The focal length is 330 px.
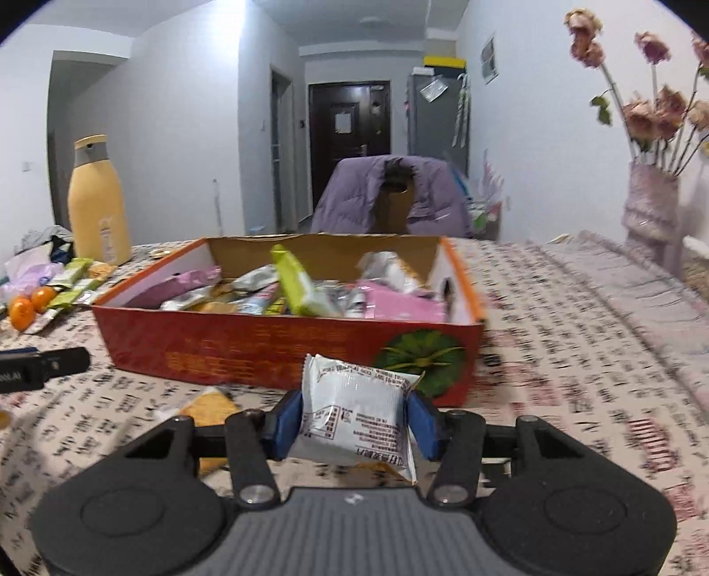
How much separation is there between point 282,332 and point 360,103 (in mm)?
4829

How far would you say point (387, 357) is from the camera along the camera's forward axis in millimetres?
207

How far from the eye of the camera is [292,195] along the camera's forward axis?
391.5 cm

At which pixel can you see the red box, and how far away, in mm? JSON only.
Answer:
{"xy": [284, 350], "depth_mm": 214}

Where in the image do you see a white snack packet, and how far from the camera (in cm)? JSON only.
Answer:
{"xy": [355, 417], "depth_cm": 13.0}

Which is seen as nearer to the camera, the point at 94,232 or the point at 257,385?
the point at 257,385

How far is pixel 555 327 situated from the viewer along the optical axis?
323 millimetres

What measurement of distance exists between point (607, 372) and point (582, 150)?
3.396 ft

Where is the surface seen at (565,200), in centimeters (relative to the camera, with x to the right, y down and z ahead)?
(81.0, -46.5, 102.3)

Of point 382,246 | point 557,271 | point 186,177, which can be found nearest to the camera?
point 382,246

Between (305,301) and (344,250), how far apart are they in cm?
21.6

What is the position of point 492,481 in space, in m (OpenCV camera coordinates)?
(0.079, 0.094, 0.163)

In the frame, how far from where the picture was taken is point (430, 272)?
40.7 cm

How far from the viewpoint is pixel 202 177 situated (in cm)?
251.5

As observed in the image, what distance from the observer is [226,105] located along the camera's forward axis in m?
2.213

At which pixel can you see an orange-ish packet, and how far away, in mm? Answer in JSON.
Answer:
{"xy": [211, 406], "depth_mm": 202}

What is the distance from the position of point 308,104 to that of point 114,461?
5.067 m

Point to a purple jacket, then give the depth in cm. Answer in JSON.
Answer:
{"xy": [434, 196], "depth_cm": 112.1}

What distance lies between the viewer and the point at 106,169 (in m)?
0.502

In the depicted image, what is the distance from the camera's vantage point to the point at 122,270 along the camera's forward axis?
1.835 ft

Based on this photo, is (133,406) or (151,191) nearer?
(133,406)

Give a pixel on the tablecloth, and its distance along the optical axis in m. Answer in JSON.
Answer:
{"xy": [576, 337], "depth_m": 0.302}
